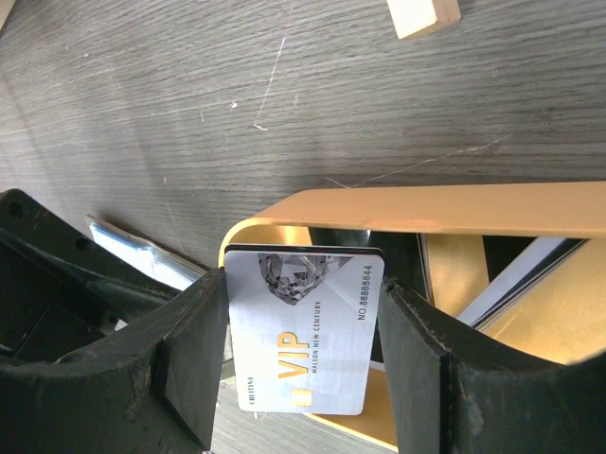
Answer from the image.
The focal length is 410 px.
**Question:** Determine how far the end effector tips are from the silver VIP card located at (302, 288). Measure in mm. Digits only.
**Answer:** 7

